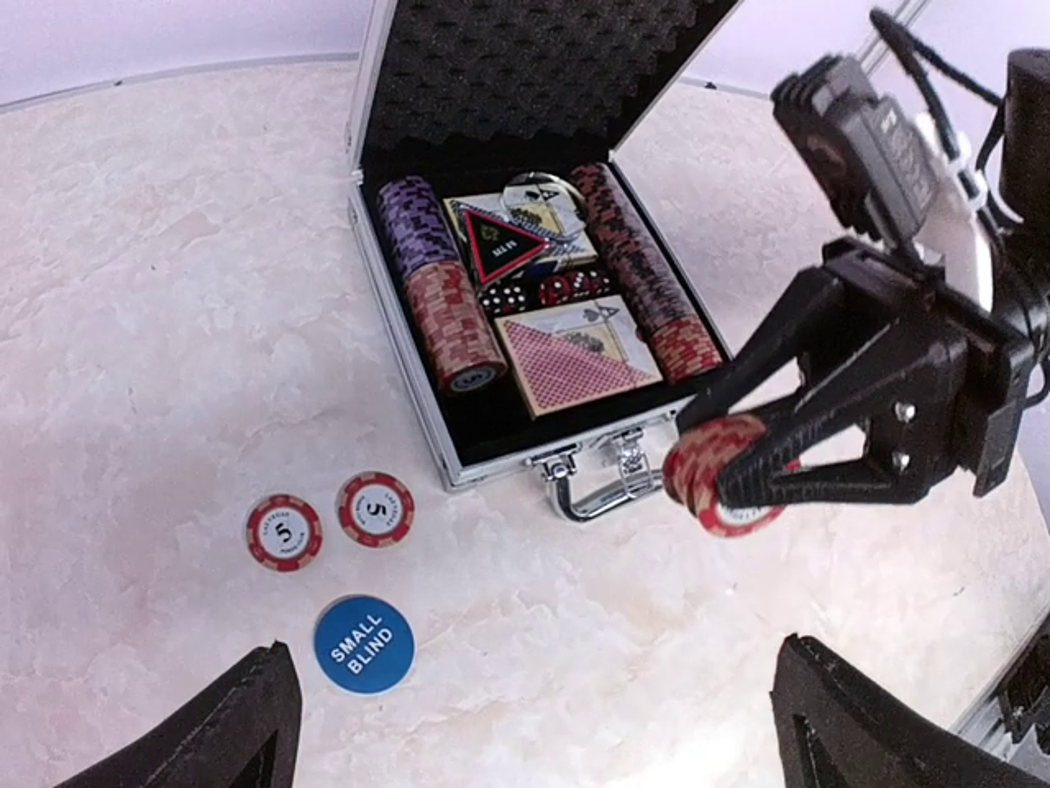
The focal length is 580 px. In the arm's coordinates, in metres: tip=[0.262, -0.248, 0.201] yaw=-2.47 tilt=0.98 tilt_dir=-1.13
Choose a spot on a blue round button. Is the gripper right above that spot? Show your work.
Blue round button: at (363, 639)
Going straight down, the gripper lands at: (409, 677)
Error right in the picture ≈ -0.023 m
Error up in the picture ≈ 0.017 m
Picture right, in the arm's axes = (cos(yaw), sin(yaw)) = (cos(-2.47), sin(-2.47)) = (-0.783, -0.622)
Picture up, in the arm's axes = (-sin(yaw), cos(yaw)) = (0.622, -0.783)
Move = error right * picture right + error up * picture up = -0.023 * (-0.783, -0.622) + 0.017 * (0.622, -0.783) = (0.029, 0.001) m
Target = tip + move = (0.262, -0.248) + (0.029, 0.001) = (0.291, -0.247) m
Length of the move = sqrt(0.029^2 + 0.001^2) = 0.029 m
Lined up (within 0.02 m)? 0.029 >= 0.02, so no
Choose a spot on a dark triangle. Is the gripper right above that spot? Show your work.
Dark triangle: at (501, 247)
Going straight down, the gripper lands at: (409, 677)
Error right in the picture ≈ 0.036 m
Error up in the picture ≈ 0.243 m
Picture right, in the arm's axes = (cos(yaw), sin(yaw)) = (cos(-2.47), sin(-2.47)) = (-0.783, -0.622)
Picture up, in the arm's axes = (-sin(yaw), cos(yaw)) = (0.622, -0.783)
Move = error right * picture right + error up * picture up = 0.036 * (-0.783, -0.622) + 0.243 * (0.622, -0.783) = (0.123, -0.213) m
Target = tip + move = (0.262, -0.248) + (0.123, -0.213) = (0.385, -0.461) m
Length of the move = sqrt(0.123^2 + (-0.213)^2) = 0.246 m
Lined up (within 0.02 m)? 0.246 >= 0.02, so no
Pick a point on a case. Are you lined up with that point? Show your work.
Case: at (479, 94)
Going straight down, the gripper lands at: (409, 677)
Error right in the picture ≈ 0.005 m
Error up in the picture ≈ 0.318 m
Picture right, in the arm's axes = (cos(yaw), sin(yaw)) = (cos(-2.47), sin(-2.47)) = (-0.783, -0.622)
Picture up, in the arm's axes = (-sin(yaw), cos(yaw)) = (0.622, -0.783)
Move = error right * picture right + error up * picture up = 0.005 * (-0.783, -0.622) + 0.318 * (0.622, -0.783) = (0.194, -0.252) m
Target = tip + move = (0.262, -0.248) + (0.194, -0.252) = (0.456, -0.500) m
Length of the move = sqrt(0.194^2 + (-0.252)^2) = 0.318 m
Lined up (within 0.02 m)? 0.318 >= 0.02, so no
